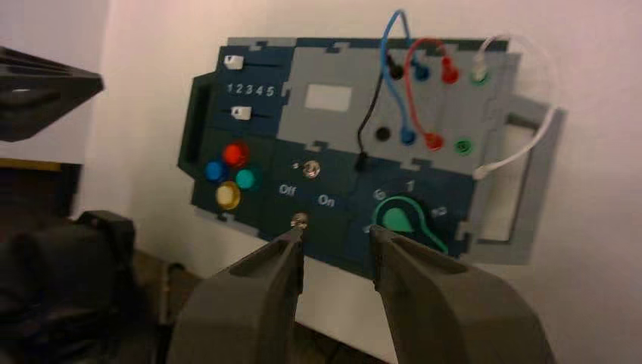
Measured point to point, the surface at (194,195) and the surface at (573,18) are 41.3 centimeters apart.
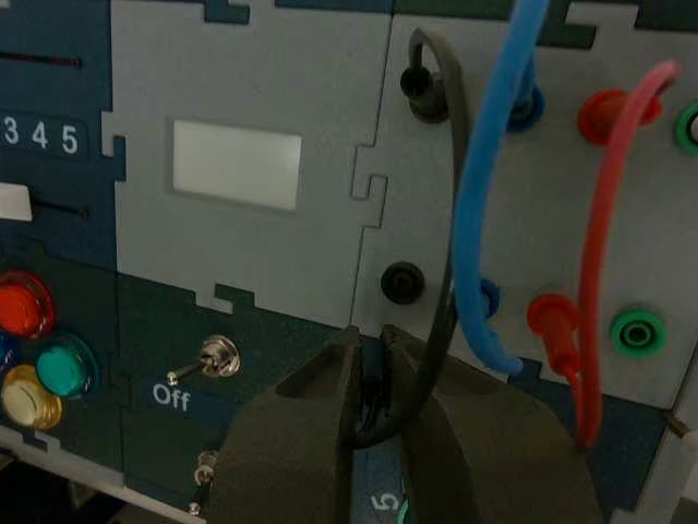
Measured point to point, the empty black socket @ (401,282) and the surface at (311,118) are 5.9 centimeters apart.
